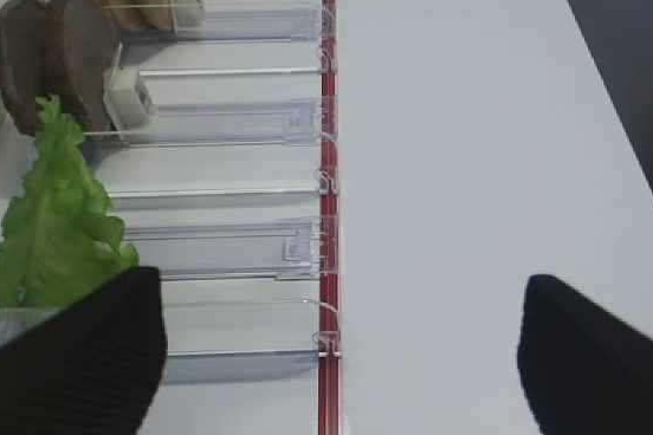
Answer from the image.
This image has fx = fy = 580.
The distance separating the red strip from the fingertips is 18 cm.
Straight-line range from the fingertips to the lettuce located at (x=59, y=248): 21 cm.
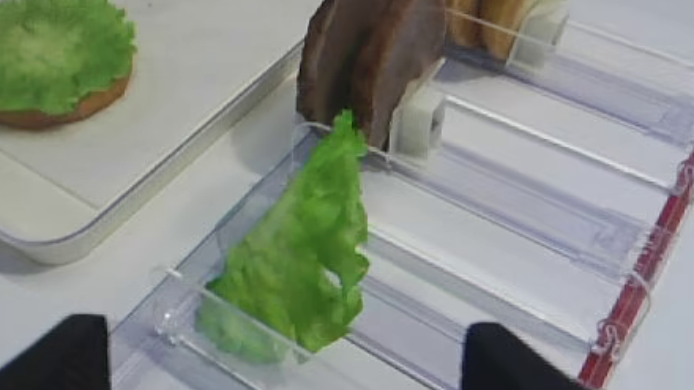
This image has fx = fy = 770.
The distance separating the lettuce located at (x=297, y=270) from the fingertips is 18 cm.
Straight-line range from the fingertips to the red strip located at (x=615, y=329): 27 cm.
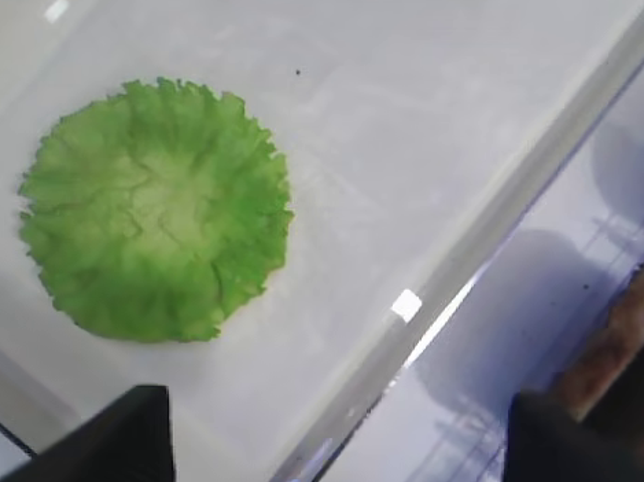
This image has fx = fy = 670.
The distance separating the lettuce located at (x=157, y=217) from the fingertips is 20 cm.
